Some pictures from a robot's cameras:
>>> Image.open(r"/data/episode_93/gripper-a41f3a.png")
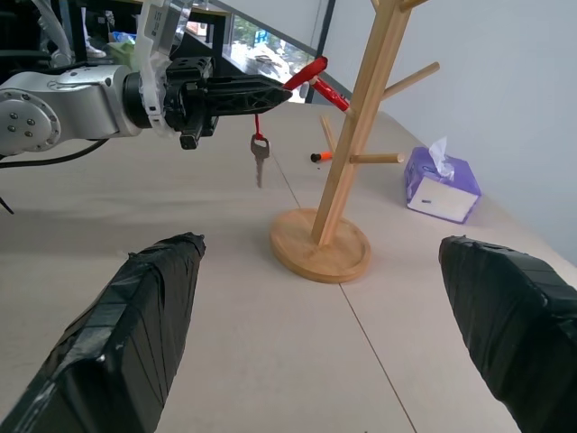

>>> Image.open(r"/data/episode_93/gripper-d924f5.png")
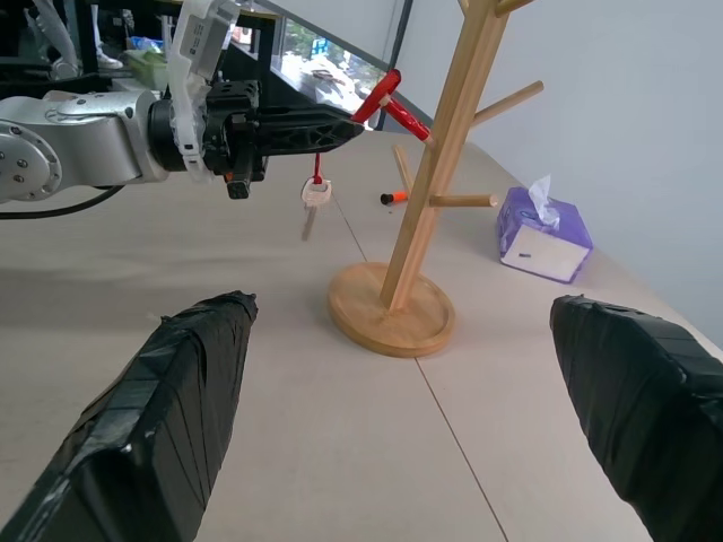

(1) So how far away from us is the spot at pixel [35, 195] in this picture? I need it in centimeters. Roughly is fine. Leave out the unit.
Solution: 30
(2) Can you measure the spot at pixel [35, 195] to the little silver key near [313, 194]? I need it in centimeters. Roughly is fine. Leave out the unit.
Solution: 21
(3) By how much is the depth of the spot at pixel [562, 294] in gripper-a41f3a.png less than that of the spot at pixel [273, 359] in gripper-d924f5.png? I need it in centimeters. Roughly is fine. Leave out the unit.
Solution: 30
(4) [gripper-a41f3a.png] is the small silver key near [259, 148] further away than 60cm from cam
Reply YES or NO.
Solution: NO
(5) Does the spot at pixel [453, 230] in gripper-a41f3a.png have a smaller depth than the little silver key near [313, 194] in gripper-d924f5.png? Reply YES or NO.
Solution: NO
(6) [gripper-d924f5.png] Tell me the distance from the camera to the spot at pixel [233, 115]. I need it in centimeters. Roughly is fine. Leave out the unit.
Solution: 29
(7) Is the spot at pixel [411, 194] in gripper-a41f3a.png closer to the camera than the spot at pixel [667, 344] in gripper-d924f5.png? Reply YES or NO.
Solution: NO
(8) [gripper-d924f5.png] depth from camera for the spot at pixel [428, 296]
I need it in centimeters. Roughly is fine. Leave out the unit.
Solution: 45
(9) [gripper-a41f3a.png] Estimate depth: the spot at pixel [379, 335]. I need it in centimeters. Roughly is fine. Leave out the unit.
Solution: 35
